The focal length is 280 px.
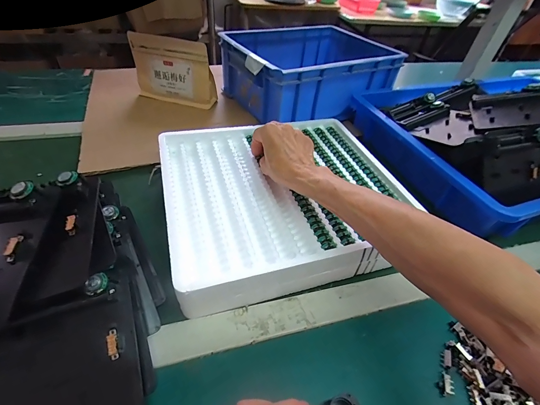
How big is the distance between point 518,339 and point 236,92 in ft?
2.047

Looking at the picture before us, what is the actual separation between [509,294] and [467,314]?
34 mm

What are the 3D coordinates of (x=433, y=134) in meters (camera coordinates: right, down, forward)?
(0.268, -0.112, 0.463)

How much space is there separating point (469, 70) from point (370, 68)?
1.195 ft

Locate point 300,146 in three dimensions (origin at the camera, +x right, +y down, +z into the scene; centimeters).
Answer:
(3.9, -7.1, 35.8)

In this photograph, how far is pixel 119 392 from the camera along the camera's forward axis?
236 millimetres

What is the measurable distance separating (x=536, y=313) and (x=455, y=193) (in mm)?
264

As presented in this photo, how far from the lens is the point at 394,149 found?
0.507 meters

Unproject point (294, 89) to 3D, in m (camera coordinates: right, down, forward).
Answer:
(0.043, -0.204, 0.509)

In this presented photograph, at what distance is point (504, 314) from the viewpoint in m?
0.189

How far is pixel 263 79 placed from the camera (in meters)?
0.520

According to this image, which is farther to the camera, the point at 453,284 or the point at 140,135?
the point at 140,135

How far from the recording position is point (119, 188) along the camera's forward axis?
1.434 feet

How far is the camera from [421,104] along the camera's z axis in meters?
0.533

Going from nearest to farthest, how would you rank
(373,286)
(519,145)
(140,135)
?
(373,286), (519,145), (140,135)

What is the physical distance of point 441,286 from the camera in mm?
223

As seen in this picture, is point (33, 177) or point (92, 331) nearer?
point (92, 331)

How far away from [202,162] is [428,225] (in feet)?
1.020

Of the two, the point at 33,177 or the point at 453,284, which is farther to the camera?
the point at 33,177

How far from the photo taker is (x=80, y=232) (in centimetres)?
26.1

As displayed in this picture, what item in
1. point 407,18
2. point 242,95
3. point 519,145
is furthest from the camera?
point 407,18

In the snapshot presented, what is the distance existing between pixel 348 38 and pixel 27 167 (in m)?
0.744

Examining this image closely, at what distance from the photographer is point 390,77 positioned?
0.628 m
